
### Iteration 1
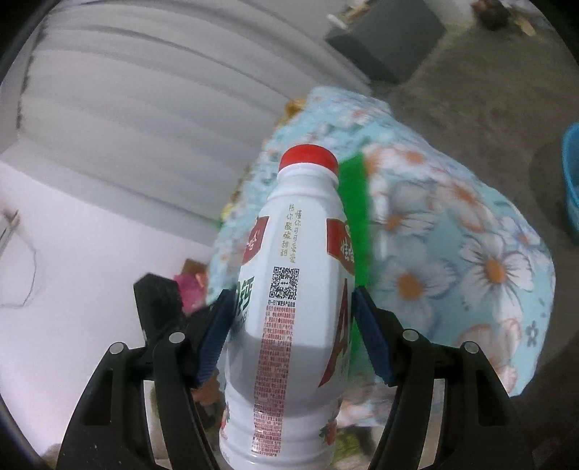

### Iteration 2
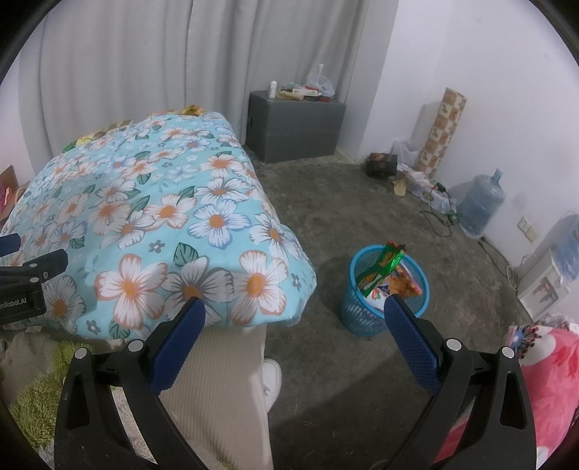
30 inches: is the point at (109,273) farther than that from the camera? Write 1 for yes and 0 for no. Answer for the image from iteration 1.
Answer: 1
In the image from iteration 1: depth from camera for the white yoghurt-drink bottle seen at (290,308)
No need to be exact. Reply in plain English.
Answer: Somewhere near 4 inches.
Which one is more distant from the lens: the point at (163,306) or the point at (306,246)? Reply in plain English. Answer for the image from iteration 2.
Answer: The point at (306,246).
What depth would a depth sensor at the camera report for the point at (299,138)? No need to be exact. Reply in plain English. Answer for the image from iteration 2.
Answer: 52 inches, roughly.
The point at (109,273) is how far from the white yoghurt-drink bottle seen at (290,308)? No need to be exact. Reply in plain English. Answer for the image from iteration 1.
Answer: I'd say 63 inches.
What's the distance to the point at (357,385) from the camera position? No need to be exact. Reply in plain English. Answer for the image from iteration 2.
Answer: It's roughly 22 inches from the lens.
